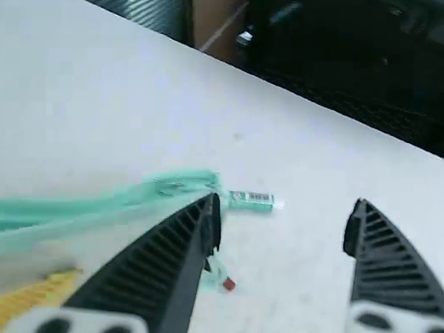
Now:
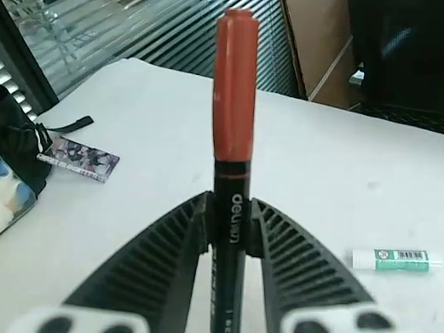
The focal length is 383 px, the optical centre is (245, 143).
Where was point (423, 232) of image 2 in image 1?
[274, 180]
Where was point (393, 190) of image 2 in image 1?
[256, 142]
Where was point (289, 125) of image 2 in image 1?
[171, 69]
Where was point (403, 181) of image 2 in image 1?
[266, 136]
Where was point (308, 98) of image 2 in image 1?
[197, 51]
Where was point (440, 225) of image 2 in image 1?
[288, 175]
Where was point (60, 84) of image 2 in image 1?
out of view
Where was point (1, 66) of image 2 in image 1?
out of view
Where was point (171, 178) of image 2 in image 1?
[33, 102]
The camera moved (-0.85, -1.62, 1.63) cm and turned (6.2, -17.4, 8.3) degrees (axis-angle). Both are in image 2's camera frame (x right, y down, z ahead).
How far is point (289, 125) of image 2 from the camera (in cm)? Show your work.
In image 1: (171, 69)
Lens distortion: small
Without the rotation = (171, 69) rotated by (-6.2, 17.4, -8.3) degrees = (282, 115)
Shift in y = 115 - 125 = -10 px
Pixels from centre = 115 - 143 = -28 px
Depth = (focal length * move down - pixels from centre * move ahead) / shift = (383 * (-1.62) - (-28) * 1.63) / (-10) = (-620.46 - (-45.64)) / (-10) = -574.82 / (-10) = 57.5 cm
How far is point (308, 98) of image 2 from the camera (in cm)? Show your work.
In image 1: (197, 51)
Lens distortion: small
Without the rotation = (197, 51) rotated by (-6.2, 17.4, -8.3) degrees = (304, 93)
Shift in y = 93 - 98 = -5 px, too small to triangulate
Estimated depth ~ 131.6 cm
